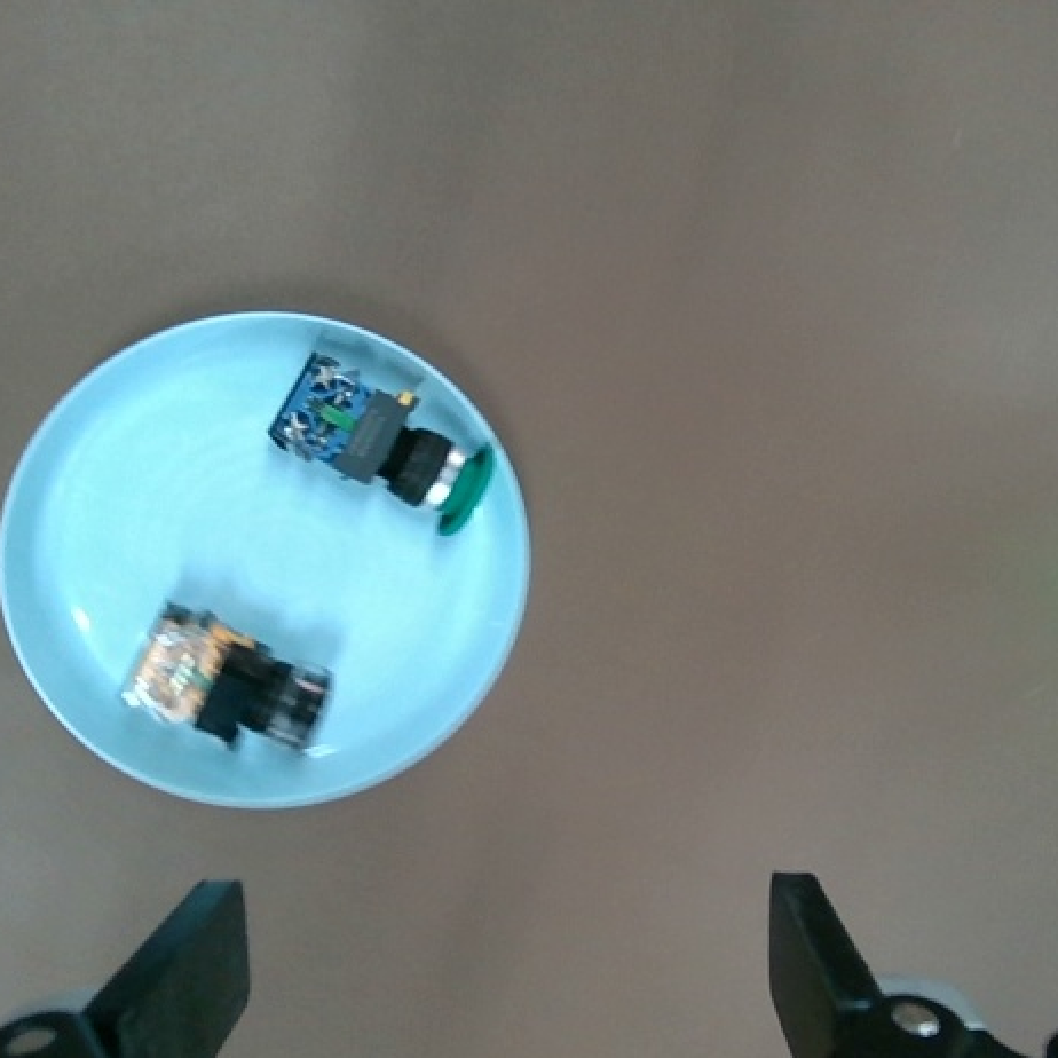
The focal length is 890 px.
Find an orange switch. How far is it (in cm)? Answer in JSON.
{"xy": [220, 676], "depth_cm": 31.5}
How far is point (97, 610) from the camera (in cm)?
31.8
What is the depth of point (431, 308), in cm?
34.4
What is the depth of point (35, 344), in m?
0.30
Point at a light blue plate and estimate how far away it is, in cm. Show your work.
Location: (113, 472)
Opposite edges: (263, 312), (263, 807)
Size in the image = 807 − 312 = 495 px
Physical size ≈ 18.4 cm
Depth = focal length × physical size ÷ size in the image = 890 × 18.4 ÷ 495 = 33.1 cm
